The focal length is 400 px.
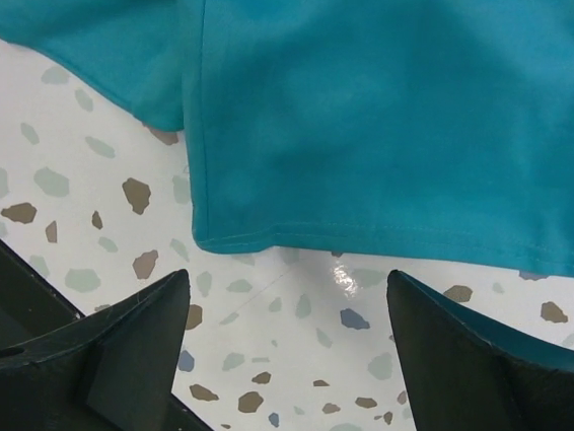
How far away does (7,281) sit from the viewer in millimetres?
231

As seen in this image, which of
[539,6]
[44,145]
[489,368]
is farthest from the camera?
[44,145]

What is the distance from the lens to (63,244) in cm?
22.6

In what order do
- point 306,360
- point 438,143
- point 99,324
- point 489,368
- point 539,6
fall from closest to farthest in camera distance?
point 489,368
point 99,324
point 539,6
point 438,143
point 306,360

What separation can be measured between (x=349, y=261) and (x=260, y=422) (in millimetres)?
127

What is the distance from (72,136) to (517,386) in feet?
0.720

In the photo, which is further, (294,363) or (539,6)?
(294,363)

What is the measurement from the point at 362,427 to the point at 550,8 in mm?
244

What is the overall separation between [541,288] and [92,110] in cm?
26.0

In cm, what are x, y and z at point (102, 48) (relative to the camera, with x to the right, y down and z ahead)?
(-8.8, -7.9, 19.2)

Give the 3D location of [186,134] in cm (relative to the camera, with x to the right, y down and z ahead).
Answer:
(-4.4, -3.5, 17.5)

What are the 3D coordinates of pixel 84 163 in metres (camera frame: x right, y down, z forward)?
(-0.107, -0.027, 0.212)

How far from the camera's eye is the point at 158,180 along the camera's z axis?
0.698 ft

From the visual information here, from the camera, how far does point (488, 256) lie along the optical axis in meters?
0.213

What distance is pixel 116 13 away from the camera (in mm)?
187

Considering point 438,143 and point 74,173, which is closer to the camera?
point 438,143

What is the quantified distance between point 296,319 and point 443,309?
0.141m

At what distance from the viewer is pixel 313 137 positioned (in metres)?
0.178

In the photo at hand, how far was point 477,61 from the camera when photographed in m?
0.156

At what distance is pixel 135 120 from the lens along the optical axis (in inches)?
8.06

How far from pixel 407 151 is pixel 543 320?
0.135 m

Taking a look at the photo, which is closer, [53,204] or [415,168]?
[415,168]

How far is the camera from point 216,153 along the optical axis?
17.6 cm
